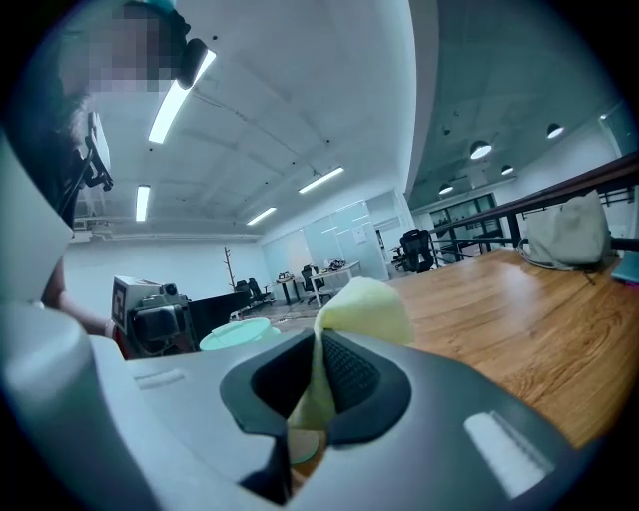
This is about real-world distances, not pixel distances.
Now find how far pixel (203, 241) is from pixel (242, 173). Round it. 8 feet.
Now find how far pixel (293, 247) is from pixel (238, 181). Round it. 9 feet.
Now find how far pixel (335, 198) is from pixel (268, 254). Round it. 11 feet.
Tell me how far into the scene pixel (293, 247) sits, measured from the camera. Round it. 17 feet.
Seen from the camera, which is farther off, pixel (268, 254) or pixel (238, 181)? Pixel (268, 254).
